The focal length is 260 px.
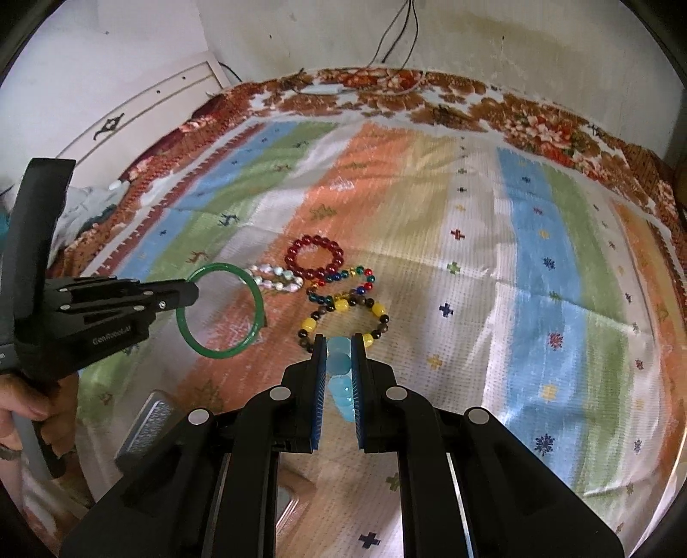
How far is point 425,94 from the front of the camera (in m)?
0.630

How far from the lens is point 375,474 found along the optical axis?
17.3 centimetres

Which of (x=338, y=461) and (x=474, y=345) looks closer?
(x=338, y=461)

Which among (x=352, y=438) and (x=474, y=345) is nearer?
(x=352, y=438)

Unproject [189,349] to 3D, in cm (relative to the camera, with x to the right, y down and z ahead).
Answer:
(-17.3, 7.7, 25.5)

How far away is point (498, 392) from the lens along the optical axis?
0.201 m

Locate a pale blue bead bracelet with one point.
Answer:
(338, 376)

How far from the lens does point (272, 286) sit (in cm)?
30.0

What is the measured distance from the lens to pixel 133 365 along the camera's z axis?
0.236 m

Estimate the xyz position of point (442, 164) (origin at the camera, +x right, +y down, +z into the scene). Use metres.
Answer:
(0.184, -0.215, 0.428)

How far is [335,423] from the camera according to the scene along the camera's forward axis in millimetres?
206

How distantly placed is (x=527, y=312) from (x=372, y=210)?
0.809 ft

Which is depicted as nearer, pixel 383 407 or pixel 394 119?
pixel 383 407

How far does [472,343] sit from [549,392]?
0.356ft

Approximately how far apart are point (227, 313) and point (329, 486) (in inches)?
8.31

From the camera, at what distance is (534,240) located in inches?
11.86

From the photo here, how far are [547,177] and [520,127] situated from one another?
0.811 ft

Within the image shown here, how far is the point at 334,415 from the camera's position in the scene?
211mm
